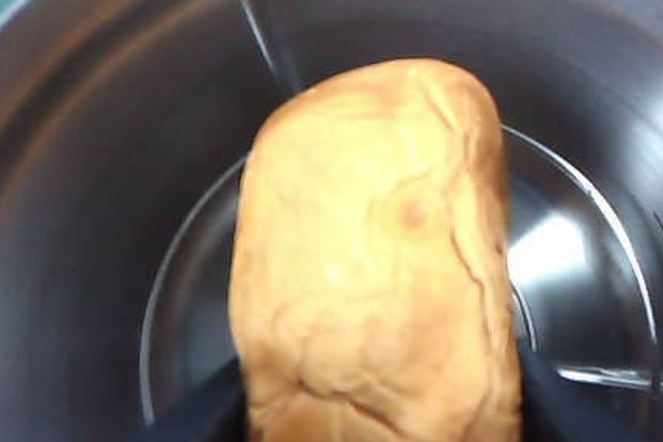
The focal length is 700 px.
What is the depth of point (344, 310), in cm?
9.0
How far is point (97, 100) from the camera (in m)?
0.122
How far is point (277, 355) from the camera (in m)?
0.092
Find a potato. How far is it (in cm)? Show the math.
Position in the image: (380, 313)
Edges: (232, 333), (512, 313)
Apparent size = sqrt((512 - 232)**2 + (333 - 313)**2) = 281 px
True size ~ 3.9 cm
Depth = focal length * true size / apparent size = 700 * 3.9 / 281 = 9.7 cm
